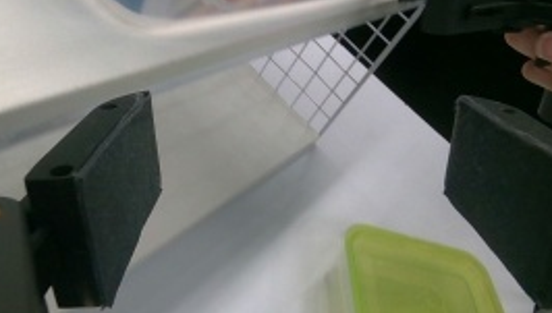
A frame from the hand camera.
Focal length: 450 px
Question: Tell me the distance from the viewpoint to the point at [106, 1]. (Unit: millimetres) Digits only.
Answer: 150

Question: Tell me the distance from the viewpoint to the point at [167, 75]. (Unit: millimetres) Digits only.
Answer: 153

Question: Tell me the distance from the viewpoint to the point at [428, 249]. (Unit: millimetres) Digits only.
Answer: 385

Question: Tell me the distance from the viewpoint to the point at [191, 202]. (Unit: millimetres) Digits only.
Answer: 350

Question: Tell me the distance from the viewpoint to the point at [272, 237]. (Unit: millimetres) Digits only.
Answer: 383

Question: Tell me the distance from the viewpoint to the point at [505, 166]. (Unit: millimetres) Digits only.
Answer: 94

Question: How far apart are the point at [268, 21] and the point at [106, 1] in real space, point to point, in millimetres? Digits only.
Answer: 65

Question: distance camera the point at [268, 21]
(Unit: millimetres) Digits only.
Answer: 185

